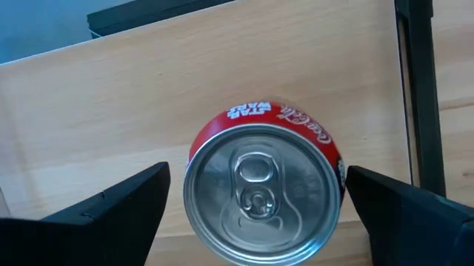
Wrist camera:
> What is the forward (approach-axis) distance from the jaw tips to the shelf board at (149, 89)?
That'd be 0.113 metres.
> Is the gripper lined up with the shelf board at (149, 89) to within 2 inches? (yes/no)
No
